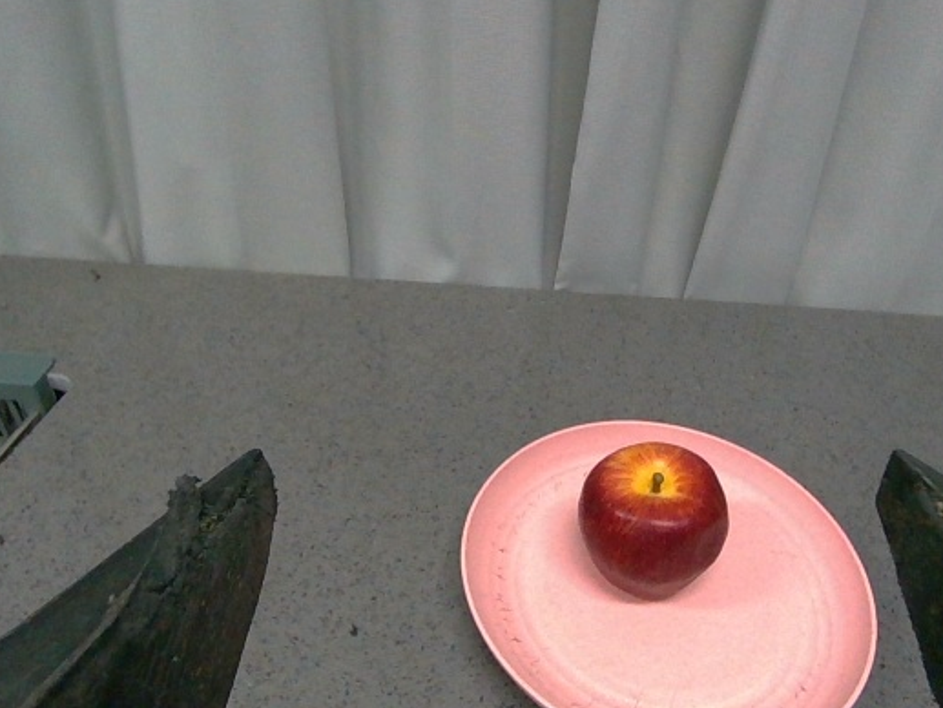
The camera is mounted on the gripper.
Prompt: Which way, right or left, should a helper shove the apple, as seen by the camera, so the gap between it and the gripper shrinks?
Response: Left.

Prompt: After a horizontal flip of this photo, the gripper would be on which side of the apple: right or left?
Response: Right.

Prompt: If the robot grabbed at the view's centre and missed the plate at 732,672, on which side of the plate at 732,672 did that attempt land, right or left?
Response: Left.

